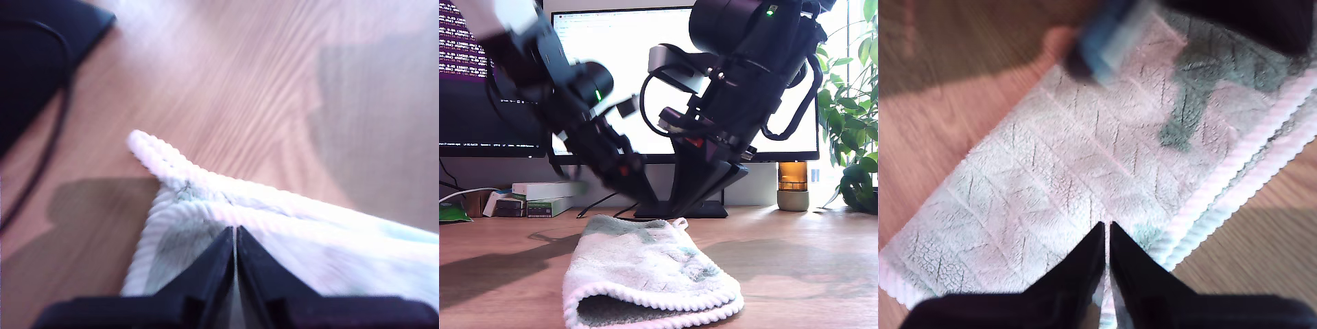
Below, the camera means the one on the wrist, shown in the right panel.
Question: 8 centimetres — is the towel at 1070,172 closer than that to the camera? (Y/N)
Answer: N

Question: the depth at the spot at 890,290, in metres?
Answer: 0.197 metres

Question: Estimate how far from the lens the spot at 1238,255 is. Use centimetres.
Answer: 17.2 centimetres

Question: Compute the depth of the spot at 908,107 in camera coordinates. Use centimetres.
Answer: 22.2 centimetres

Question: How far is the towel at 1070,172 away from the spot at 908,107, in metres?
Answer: 0.131 metres

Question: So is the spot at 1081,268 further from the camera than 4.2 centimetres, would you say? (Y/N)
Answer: Y

